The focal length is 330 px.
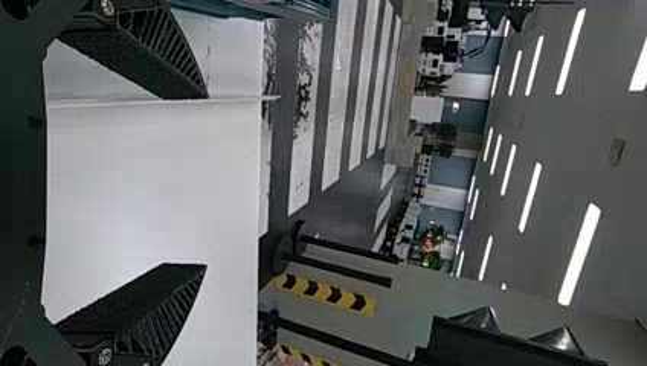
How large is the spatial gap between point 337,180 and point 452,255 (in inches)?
434.61

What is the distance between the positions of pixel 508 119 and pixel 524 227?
4249 mm

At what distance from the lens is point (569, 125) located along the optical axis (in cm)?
459.5

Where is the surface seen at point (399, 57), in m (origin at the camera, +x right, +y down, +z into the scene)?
(1.385, -2.291, 6.069)

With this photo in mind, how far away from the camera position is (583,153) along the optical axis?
3985 mm

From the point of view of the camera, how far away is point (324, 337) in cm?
166.6

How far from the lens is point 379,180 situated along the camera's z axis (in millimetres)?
6510

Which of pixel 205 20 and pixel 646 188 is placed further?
pixel 646 188

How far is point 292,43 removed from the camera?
7.173 feet

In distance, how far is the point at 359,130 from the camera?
4277mm

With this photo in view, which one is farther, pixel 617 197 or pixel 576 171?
pixel 576 171

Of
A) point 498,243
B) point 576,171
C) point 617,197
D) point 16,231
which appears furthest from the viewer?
point 498,243

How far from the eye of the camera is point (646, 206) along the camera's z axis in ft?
8.747

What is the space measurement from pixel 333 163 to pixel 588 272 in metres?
2.811

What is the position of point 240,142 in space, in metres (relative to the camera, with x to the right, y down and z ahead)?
(-0.135, -0.063, 0.535)

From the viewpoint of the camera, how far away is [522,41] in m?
9.016

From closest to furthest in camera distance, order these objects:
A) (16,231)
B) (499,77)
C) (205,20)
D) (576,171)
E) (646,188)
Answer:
(16,231) → (205,20) → (646,188) → (576,171) → (499,77)

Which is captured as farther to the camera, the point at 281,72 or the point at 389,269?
the point at 389,269

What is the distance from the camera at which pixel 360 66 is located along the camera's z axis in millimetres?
3833

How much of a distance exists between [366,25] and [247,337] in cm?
376.8

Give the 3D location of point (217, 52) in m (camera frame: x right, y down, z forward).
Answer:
(-0.145, -0.177, 0.450)

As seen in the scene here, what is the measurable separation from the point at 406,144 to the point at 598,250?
16.049ft

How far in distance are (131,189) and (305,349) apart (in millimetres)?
2683
